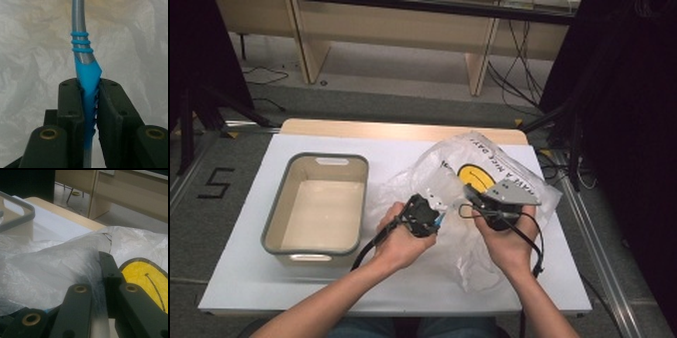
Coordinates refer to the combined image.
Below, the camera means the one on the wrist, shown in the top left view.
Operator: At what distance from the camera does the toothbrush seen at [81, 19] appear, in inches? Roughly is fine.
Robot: It's 4 inches away.
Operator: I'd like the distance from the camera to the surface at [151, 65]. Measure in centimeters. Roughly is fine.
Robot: It's about 19 centimeters away.
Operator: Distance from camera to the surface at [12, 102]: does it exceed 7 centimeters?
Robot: yes
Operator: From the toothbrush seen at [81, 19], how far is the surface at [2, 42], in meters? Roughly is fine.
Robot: Estimated: 0.12 meters.
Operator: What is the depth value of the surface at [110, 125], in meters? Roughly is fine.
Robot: That's 0.08 meters.
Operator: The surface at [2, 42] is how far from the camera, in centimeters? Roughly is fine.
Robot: That's 19 centimeters.
